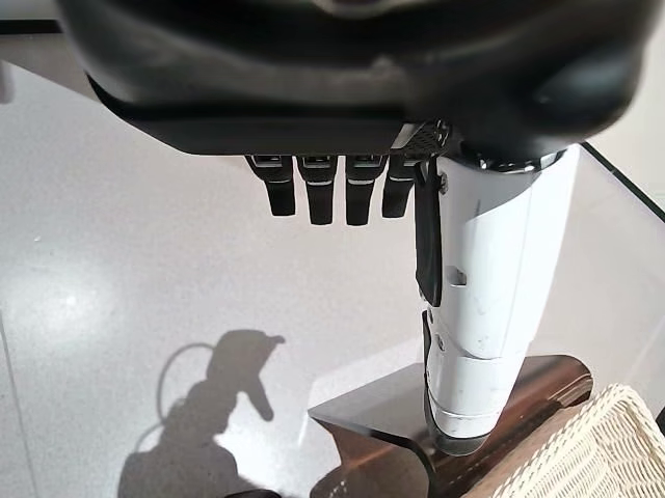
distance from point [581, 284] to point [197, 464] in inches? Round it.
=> 45
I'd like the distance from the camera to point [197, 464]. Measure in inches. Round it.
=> 21
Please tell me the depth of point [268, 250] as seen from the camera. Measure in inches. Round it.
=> 30
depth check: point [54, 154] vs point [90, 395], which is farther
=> point [54, 154]
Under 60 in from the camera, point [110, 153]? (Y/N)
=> Y
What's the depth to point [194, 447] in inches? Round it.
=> 21
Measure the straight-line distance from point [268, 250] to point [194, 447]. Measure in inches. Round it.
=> 15
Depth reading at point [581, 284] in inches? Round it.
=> 42
